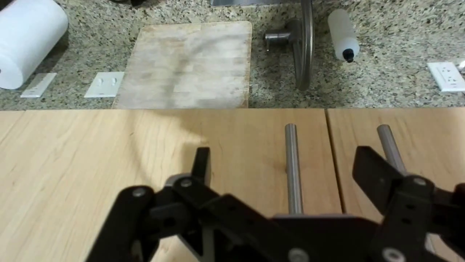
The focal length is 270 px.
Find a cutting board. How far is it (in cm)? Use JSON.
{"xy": [188, 66], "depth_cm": 79.0}
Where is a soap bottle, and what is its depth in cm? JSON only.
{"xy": [342, 34], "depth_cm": 74.5}
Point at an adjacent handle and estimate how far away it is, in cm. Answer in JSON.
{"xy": [391, 149], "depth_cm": 24.6}
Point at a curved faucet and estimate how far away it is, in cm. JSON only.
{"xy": [306, 47], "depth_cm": 54.4}
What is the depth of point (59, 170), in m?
0.305
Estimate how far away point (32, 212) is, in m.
0.275
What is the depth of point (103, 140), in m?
0.326
